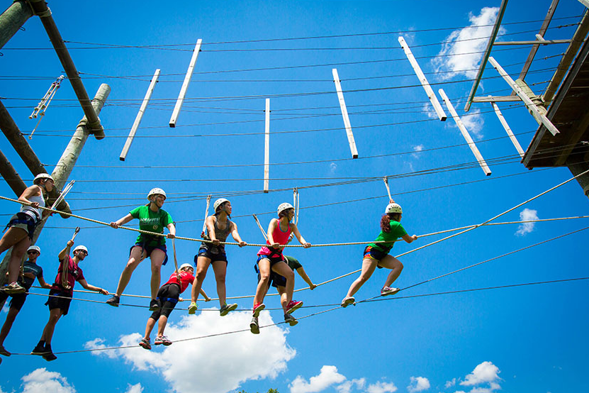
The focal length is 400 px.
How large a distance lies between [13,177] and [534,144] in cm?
921

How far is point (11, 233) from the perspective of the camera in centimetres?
557

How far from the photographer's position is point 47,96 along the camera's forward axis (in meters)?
7.34

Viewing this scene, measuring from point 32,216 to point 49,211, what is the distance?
600 mm

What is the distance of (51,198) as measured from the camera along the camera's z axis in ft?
21.4

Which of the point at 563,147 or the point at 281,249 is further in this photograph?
the point at 563,147

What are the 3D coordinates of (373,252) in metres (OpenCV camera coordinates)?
(1.29, 0.91, 6.50)

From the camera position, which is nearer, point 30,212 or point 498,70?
point 30,212

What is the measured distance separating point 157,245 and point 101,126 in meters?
3.05

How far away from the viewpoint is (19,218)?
563 centimetres

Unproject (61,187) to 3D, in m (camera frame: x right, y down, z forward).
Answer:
(-3.94, -0.15, 6.72)

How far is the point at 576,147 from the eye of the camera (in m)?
7.81

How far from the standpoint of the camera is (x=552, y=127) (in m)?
7.17

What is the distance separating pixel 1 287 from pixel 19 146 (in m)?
2.23

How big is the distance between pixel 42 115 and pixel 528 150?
914 cm

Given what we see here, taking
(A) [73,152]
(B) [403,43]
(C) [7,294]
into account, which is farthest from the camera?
(B) [403,43]

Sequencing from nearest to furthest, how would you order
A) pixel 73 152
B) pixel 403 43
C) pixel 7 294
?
pixel 7 294, pixel 73 152, pixel 403 43

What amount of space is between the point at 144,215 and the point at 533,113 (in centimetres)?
769

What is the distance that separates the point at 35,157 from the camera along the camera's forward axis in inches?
263

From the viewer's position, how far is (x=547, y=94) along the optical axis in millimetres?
8347

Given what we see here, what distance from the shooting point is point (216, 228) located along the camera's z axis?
633cm

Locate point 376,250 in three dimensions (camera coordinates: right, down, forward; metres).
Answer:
(1.34, 0.88, 6.49)

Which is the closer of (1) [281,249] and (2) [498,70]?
(1) [281,249]
